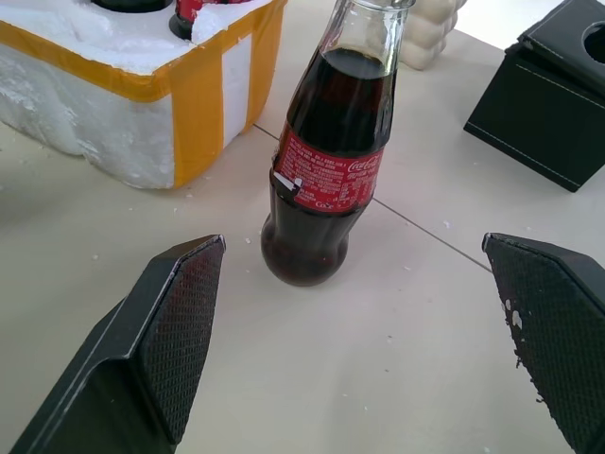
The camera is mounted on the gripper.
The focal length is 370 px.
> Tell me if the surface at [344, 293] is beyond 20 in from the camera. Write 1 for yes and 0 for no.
0
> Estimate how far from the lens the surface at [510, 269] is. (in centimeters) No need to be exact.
9 cm
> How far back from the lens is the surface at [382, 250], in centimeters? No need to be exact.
28 cm
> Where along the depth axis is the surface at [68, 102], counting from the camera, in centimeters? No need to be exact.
21 cm
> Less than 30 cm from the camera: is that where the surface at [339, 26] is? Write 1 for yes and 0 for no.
1
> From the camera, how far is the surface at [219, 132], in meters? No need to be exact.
0.27 m
